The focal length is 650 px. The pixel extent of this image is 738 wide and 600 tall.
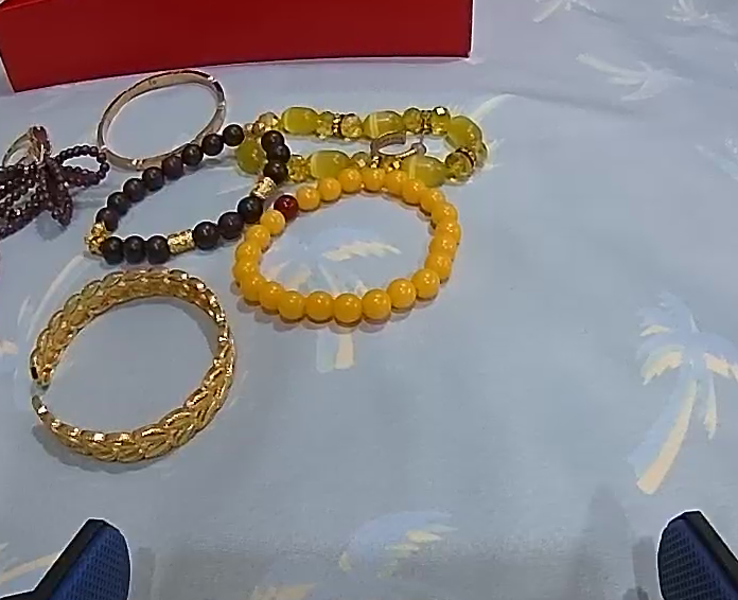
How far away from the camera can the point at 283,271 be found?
0.181 meters

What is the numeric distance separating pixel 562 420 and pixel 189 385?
0.089 m

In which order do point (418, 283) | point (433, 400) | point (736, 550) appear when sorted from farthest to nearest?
point (418, 283)
point (433, 400)
point (736, 550)

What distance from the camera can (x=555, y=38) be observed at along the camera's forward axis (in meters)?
0.285

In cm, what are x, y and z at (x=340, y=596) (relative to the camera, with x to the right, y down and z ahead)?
(-0.6, 5.6, 11.5)

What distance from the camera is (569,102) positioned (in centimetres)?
23.7

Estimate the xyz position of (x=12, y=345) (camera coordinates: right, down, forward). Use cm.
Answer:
(-10.4, 1.2, 17.1)

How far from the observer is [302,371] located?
15.6 cm

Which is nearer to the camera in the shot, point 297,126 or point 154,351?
point 154,351

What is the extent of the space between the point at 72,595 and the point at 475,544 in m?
0.075

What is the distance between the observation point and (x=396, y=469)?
0.441 ft

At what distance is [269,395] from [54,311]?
7.8cm

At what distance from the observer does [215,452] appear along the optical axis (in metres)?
0.141

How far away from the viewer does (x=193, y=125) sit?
9.60 inches

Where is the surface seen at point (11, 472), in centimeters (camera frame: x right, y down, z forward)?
(-8.9, 4.1, 14.1)

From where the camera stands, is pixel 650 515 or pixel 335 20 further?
pixel 335 20

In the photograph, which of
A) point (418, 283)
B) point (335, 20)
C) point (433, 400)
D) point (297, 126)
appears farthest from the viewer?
point (335, 20)

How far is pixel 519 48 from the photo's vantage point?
10.95 inches

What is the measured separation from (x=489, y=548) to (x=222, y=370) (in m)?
0.074

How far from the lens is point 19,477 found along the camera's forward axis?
5.49 inches

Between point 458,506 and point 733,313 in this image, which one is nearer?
point 458,506

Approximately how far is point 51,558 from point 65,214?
0.123 meters

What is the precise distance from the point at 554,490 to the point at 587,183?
0.361 ft
